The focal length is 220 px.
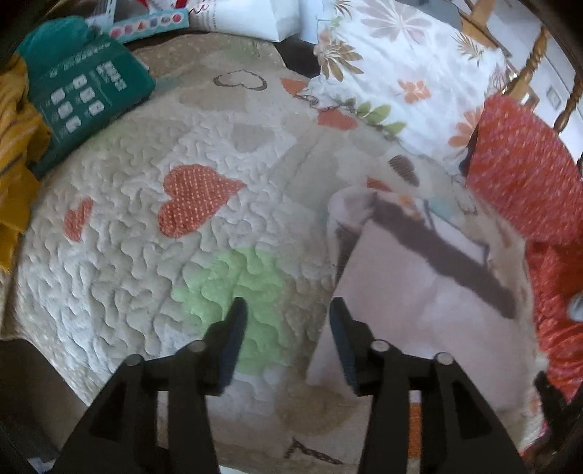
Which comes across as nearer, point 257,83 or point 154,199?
point 154,199

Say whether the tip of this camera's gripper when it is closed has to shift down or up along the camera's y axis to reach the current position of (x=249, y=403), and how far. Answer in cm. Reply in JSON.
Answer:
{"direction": "down", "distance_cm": 8.0}

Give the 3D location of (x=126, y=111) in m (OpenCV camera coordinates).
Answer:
(-0.234, -0.191, 0.217)

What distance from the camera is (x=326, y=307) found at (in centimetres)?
18.1

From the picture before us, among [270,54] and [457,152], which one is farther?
[270,54]

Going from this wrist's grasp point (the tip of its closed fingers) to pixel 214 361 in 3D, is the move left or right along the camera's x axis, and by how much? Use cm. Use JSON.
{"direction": "left", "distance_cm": 2.6}

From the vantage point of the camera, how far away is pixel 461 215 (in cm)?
35.2

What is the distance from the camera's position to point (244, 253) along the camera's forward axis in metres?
0.183

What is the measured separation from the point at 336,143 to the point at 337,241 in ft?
0.634

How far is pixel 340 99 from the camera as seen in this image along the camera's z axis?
0.380 m

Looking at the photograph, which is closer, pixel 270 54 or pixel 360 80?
pixel 360 80

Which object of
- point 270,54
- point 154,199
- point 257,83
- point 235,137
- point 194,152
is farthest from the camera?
point 270,54

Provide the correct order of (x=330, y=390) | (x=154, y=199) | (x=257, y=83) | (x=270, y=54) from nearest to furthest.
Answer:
(x=330, y=390) < (x=154, y=199) < (x=257, y=83) < (x=270, y=54)

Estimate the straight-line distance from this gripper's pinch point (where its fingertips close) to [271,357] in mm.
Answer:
52

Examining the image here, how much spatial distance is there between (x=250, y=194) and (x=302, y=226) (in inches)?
2.41

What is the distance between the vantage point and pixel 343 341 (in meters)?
0.084

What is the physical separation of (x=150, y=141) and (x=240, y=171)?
122mm

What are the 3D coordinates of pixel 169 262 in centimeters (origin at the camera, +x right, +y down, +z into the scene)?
(-9.4, 1.4, 15.8)

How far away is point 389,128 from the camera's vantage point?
38.6cm

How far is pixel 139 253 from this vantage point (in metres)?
0.153

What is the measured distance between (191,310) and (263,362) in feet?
0.212

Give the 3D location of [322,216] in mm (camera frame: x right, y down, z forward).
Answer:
(37, -30, 241)

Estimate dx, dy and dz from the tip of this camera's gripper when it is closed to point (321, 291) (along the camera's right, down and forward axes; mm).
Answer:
(28, 6, 58)

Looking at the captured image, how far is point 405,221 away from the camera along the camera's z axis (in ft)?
0.853

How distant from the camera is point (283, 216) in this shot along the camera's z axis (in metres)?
0.220

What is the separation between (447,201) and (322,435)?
438 mm

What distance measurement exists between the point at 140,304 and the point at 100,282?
0.143ft
